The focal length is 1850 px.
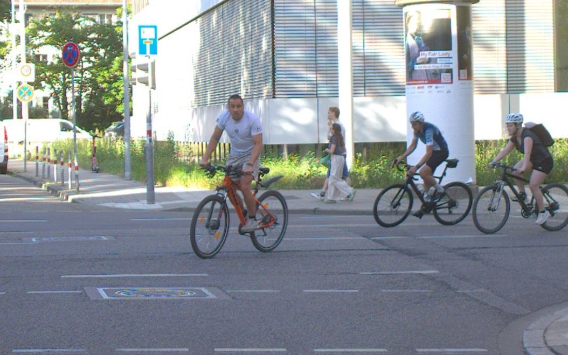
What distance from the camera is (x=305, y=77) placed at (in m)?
47.1

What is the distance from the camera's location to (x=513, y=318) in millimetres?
15113

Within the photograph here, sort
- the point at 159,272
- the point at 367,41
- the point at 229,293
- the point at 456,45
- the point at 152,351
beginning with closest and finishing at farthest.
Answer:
the point at 152,351 < the point at 229,293 < the point at 159,272 < the point at 456,45 < the point at 367,41

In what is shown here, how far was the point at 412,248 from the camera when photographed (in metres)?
22.5

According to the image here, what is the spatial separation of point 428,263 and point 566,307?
3.99 meters

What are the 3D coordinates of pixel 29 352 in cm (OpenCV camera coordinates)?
(-174, 120, 1263)

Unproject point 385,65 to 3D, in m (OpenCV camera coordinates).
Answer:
(2.61, -2.84, 47.43)

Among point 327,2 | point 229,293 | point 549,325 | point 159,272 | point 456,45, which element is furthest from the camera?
point 327,2

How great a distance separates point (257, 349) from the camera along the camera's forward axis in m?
12.9

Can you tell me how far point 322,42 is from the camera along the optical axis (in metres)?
47.2

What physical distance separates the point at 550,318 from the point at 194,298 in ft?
10.4

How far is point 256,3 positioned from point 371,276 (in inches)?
1378

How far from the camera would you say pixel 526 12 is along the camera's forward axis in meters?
48.0

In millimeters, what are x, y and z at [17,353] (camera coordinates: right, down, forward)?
(-1823, 1194, 12589)

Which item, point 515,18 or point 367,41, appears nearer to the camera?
point 367,41

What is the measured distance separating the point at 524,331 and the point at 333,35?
33.3 metres

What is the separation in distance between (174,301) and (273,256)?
5139mm

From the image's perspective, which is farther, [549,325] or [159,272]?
[159,272]

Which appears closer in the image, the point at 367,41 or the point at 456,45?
the point at 456,45

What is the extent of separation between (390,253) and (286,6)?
26.5 metres

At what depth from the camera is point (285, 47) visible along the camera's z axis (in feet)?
156

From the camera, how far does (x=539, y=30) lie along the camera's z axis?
1890 inches

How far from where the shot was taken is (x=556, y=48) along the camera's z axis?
48106 millimetres
